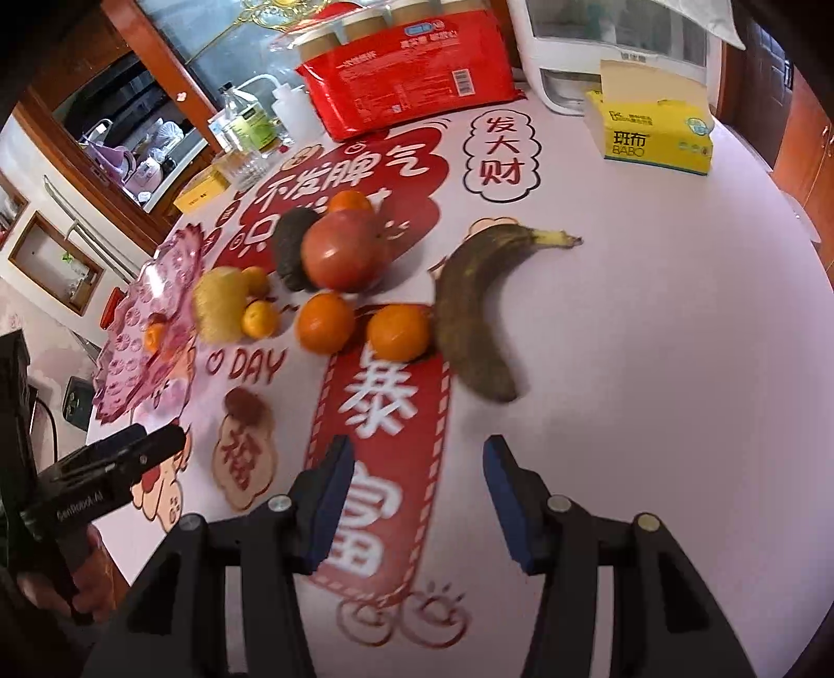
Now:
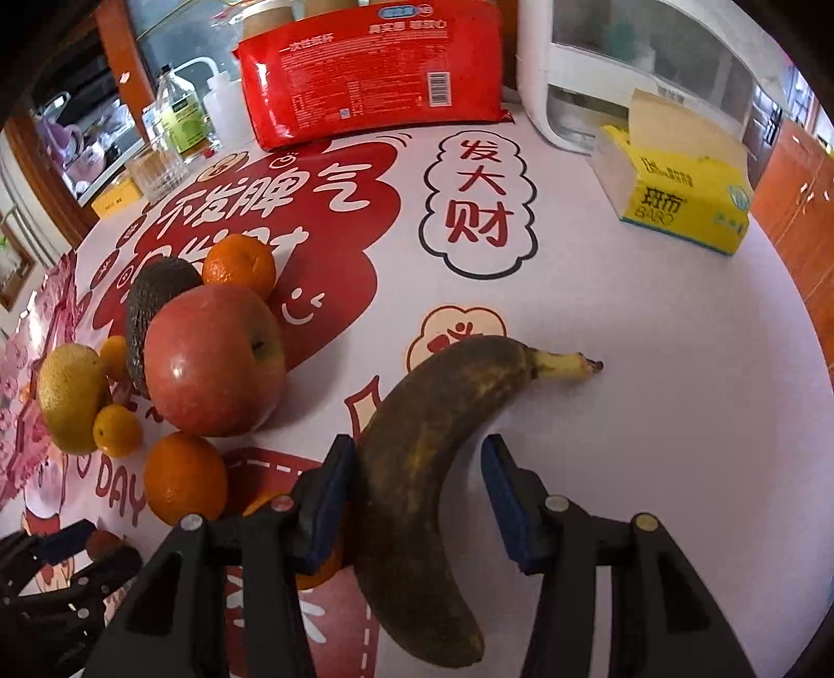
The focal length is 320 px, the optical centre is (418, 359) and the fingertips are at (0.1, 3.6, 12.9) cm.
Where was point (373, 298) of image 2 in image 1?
[439, 220]
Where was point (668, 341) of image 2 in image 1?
[638, 227]
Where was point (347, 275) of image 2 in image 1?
[420, 210]
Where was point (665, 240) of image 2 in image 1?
[642, 167]
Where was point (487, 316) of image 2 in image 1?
[508, 221]
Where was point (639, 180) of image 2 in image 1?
[606, 127]
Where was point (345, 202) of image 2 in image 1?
[411, 170]
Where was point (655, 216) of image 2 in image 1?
[629, 151]
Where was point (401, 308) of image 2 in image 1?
[455, 222]
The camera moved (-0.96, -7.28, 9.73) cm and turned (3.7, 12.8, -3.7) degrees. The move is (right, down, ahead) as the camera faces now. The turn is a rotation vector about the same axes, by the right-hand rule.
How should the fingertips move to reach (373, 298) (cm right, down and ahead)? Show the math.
Match in image 1: (439, 220)
Lens distortion: too large to triangulate
Depth ≈ 17.0 cm
Right of the camera = (x - centre x) · depth / focal length = (373 - 418) · 17.0 / 320 = -2.4 cm
Down from the camera = (y - centre y) · depth / focal length = (298 - 359) · 17.0 / 320 = -3.2 cm
From the fingertips = (right, down, depth) - fingertips = (-2.4, -3.2, 17.0) - (0.1, 3.6, 12.9) = (-2.5, -6.8, 4.1) cm
Would the fingertips close on that exact spot? no
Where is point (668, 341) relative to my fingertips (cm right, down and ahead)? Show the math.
Match in image 1: (638, 227)
Lens distortion: too large to triangulate
Depth ≈ 14.4 cm
Right of the camera ≈ 14.6 cm
Down from the camera ≈ -1.0 cm
From the fingertips = (right, down, depth) - fingertips = (14.6, -1.0, 14.4) - (0.1, 3.6, 12.9) = (14.5, -4.6, 1.5) cm
Would the fingertips close on that exact spot? no
